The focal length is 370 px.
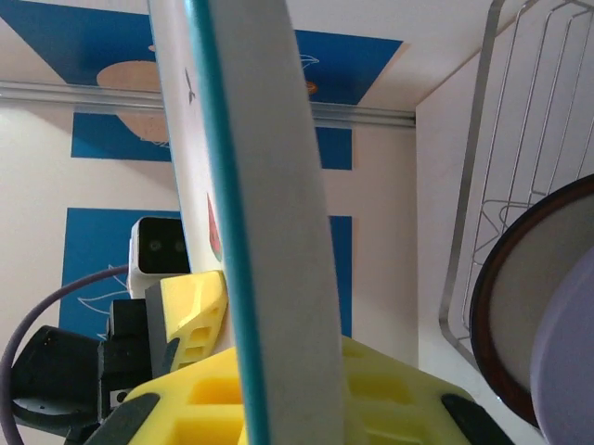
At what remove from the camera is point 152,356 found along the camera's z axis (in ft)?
0.685

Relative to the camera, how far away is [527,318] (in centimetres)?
24.0

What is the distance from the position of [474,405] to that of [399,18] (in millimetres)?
582

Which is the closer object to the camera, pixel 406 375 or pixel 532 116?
pixel 406 375

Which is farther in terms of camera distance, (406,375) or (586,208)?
(586,208)

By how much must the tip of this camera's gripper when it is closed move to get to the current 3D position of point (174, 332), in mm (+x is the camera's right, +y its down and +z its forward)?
(-59, 19, 81)

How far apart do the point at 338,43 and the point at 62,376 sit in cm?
57.4

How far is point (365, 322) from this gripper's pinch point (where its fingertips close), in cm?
76.7

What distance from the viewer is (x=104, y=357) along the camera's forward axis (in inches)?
8.12

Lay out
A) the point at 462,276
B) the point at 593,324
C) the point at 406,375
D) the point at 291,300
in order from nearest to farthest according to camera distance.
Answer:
the point at 291,300, the point at 406,375, the point at 593,324, the point at 462,276

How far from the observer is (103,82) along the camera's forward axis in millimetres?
738

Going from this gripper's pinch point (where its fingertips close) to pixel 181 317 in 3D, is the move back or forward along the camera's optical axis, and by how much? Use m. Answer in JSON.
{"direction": "forward", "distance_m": 0.083}

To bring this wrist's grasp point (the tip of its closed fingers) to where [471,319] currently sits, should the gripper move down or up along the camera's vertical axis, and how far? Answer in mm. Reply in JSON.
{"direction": "down", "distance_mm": 33}

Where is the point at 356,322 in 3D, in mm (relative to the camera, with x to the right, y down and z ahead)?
(138, 224, 817)

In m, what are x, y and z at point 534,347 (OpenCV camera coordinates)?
(0.132, 0.069, 0.199)

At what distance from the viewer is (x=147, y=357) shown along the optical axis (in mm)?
214

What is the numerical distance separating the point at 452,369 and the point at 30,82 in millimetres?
991

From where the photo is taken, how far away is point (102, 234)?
766mm

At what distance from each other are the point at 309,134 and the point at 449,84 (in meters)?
0.728

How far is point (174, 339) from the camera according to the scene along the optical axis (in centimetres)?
17.6

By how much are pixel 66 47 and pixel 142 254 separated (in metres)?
0.564

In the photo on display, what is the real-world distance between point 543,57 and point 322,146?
1.521 ft

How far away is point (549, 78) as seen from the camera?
0.438 m

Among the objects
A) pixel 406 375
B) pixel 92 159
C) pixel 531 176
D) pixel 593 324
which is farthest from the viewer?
pixel 92 159

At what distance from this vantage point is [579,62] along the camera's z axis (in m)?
0.392

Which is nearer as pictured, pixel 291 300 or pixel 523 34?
pixel 291 300

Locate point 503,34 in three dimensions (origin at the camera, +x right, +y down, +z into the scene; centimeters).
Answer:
(30.5, -27.5, 52.8)
